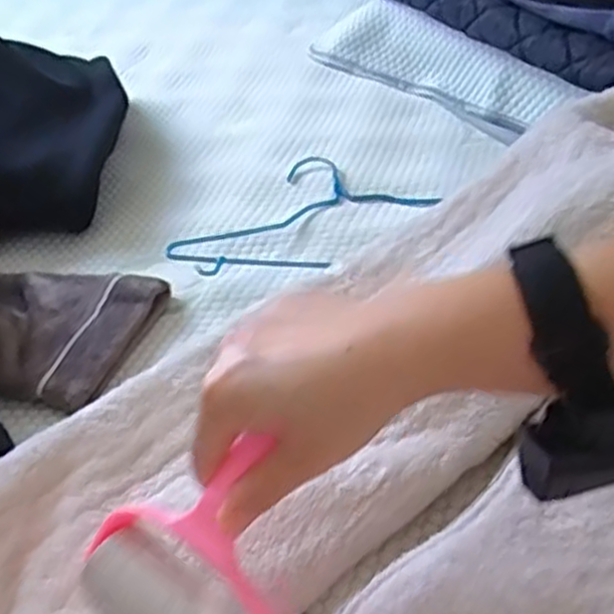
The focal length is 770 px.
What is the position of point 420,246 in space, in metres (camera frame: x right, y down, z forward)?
(0.094, -0.048, 0.651)

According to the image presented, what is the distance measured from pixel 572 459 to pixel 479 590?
112mm

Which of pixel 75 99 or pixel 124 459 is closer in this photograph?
pixel 124 459

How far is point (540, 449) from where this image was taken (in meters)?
0.322

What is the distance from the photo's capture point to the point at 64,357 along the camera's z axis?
0.596m

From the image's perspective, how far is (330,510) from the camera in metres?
0.436

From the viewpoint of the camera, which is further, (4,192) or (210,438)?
(4,192)

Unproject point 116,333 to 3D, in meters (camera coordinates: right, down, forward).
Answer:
(-0.157, 0.023, 0.628)

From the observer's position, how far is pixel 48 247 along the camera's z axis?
77.7 centimetres

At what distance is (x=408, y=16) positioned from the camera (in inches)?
40.99

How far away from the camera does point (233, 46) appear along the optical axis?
1.178m

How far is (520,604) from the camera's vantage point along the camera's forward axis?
1.264ft

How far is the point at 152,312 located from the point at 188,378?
0.142 meters

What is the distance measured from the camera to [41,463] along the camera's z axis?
478mm

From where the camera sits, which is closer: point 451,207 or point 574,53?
point 451,207

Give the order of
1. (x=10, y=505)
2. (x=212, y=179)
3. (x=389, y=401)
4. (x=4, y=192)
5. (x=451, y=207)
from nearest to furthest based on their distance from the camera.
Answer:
(x=389, y=401) → (x=10, y=505) → (x=451, y=207) → (x=4, y=192) → (x=212, y=179)

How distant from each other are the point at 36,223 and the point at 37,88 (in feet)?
0.663

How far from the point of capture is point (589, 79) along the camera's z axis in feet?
2.569

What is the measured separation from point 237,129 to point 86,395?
49.5 centimetres

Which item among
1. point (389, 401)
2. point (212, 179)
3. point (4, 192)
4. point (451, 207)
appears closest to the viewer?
point (389, 401)

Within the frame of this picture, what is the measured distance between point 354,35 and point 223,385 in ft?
2.929

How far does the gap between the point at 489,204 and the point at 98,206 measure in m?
0.424

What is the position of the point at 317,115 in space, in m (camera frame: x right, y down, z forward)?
(0.012, -0.237, 0.996)
